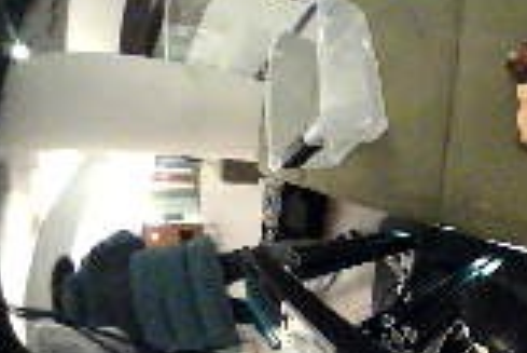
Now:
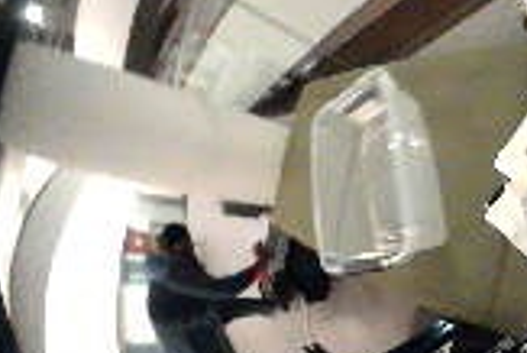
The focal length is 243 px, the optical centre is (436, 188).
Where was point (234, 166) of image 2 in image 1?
[222, 123]
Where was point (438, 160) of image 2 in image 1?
[384, 56]
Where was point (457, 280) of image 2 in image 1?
[404, 172]
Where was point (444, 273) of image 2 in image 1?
[392, 168]
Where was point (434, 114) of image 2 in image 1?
[381, 21]
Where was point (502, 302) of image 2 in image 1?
[450, 189]
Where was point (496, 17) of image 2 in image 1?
out of view
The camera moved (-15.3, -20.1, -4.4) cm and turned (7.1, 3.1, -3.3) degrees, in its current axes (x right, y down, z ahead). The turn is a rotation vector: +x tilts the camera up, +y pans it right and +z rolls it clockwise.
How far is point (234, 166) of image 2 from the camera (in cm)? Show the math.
Match in image 1: (222, 123)
Lens distortion: too large to triangulate
Estimated depth ≈ 112.6 cm
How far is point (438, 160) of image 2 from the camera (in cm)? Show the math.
Match in image 1: (384, 56)
Lens distortion: too large to triangulate
Estimated depth ≈ 65.3 cm
